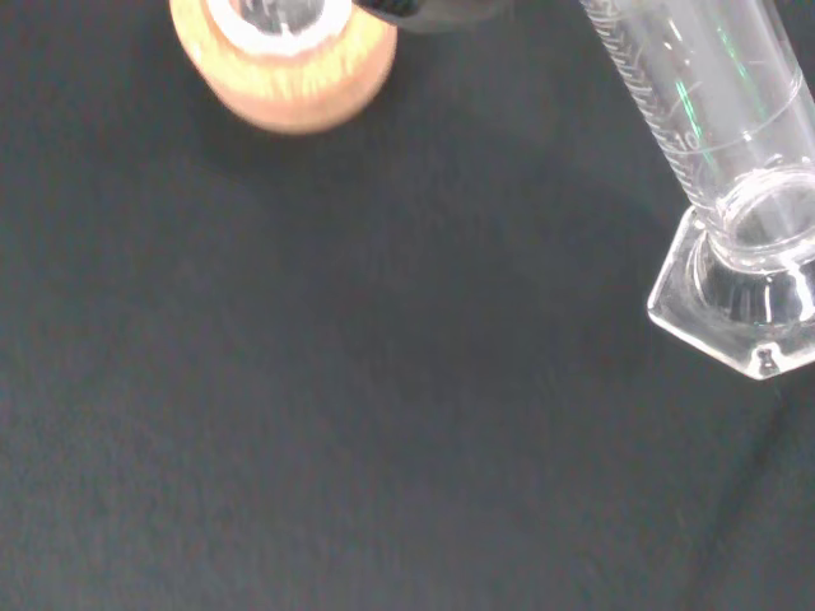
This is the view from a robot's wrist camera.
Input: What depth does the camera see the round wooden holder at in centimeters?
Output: ~27.6 cm.
